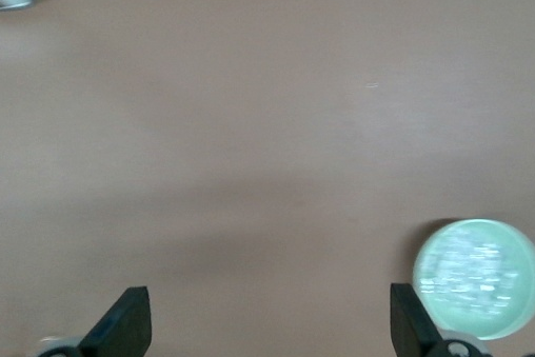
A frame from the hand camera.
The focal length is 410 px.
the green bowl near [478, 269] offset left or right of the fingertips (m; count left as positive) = -0.228
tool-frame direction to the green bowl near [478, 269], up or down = down
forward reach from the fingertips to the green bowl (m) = 0.300
